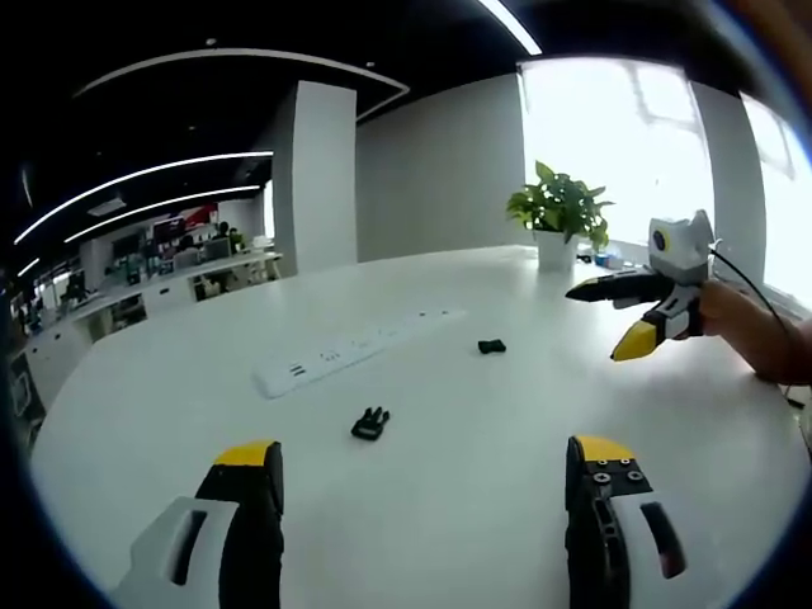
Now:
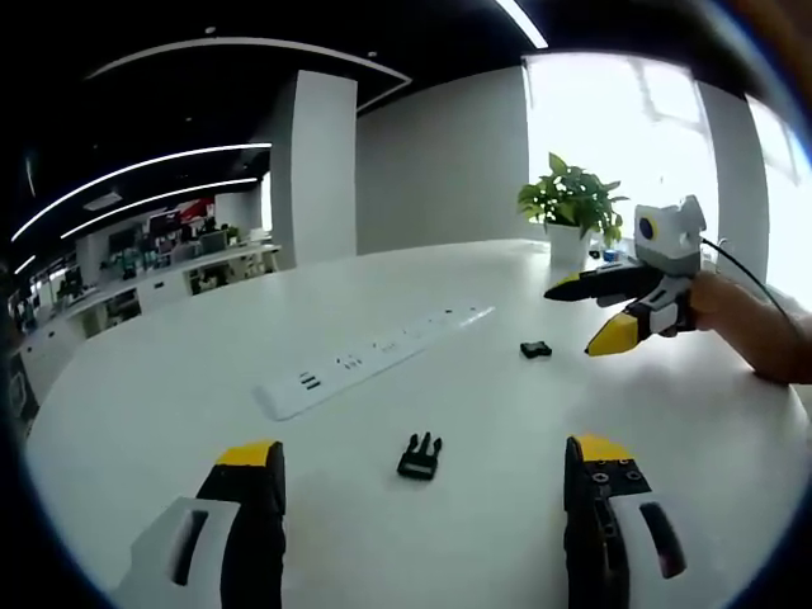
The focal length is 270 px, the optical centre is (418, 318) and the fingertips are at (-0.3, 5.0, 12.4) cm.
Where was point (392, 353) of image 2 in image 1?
[366, 348]
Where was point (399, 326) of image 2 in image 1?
[379, 326]
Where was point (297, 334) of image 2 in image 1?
[291, 333]
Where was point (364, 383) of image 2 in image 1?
[340, 371]
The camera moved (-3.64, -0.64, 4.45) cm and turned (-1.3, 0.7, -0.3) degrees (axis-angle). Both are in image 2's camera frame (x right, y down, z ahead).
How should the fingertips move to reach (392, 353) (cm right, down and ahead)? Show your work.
Same point in image 1: (366, 348)
Lens distortion: small
Without the rotation = (366, 348) rotated by (1.3, -0.7, 0.3) degrees = (363, 342)
Parallax in x = 363 − 392 = -29 px
Pixels from centre = 363 − 418 = -55 px
Depth = (focal length × move right − pixels from centre × move ahead) ÷ parallax = (270 × (-3.64) − (-55) × 4.45) ÷ (-29) = (-982.8 − (-244.75)) ÷ (-29) = -738.05 ÷ (-29) = 25.4 cm
Right of the camera = (x − centre x) × depth ÷ focal length = (392 − 418) × 25.4 ÷ 270 = -2.4 cm
Down from the camera = (y − centre y) × depth ÷ focal length = (353 − 318) × 25.4 ÷ 270 = 3.3 cm
Offset = (right, down, depth) − fingertips = (-2.4, 3.3, 25.4) − (-0.3, 5.0, 12.4) = (-2.1, -1.7, 13.0) cm
Would closing now pinch that exact spot? no
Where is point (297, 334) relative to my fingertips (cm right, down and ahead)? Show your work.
Same point in image 1: (291, 333)
Lens distortion: too large to triangulate
Depth ≈ 29.4 cm
Right of the camera ≈ -14.2 cm
Down from the camera ≈ 1.9 cm
Offset = (right, down, depth) − fingertips = (-14.2, 1.9, 29.4) − (-0.3, 5.0, 12.4) = (-13.9, -3.1, 17.0) cm
Would closing now pinch that exact spot? no
